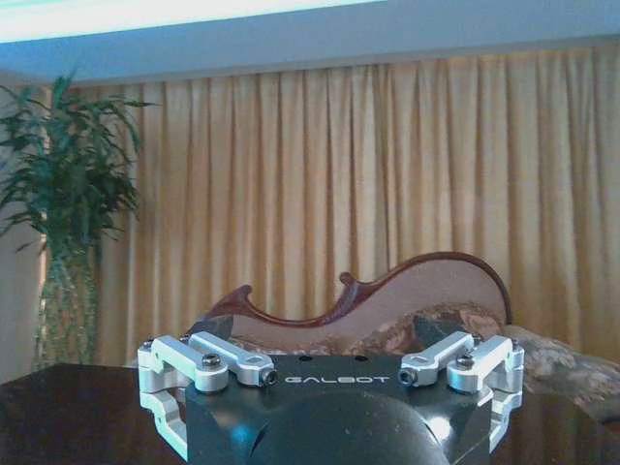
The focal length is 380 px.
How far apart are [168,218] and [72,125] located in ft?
2.80

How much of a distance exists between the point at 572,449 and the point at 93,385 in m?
0.92

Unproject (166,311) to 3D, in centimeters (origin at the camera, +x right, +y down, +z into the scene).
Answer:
(-102.1, 56.3, 276.4)

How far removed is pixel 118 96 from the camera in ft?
9.48

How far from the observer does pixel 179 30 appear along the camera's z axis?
2.03 m

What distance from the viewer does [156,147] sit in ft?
9.29

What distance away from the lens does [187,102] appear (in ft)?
9.21

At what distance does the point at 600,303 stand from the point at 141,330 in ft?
10.13

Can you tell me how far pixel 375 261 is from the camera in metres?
2.47

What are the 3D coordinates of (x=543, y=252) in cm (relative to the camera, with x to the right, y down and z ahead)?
(151.0, 11.3, 238.3)

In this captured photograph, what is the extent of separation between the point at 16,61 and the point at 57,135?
2.290ft

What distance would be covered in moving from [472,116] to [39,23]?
2.64m

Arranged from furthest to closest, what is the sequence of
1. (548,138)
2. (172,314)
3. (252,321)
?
(172,314), (548,138), (252,321)

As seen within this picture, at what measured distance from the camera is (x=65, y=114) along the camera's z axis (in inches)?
87.73

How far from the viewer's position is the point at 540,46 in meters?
2.38

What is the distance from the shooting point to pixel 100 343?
2.80 metres

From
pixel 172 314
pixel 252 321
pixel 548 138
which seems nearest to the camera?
pixel 252 321

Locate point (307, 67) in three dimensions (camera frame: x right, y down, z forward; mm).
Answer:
(13, -1153, 2602)

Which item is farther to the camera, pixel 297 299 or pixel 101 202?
pixel 297 299

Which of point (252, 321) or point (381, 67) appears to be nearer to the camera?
point (252, 321)

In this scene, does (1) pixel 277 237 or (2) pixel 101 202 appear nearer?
(2) pixel 101 202

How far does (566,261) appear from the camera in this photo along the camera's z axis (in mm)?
2317

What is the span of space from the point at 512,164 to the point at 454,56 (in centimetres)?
81.0
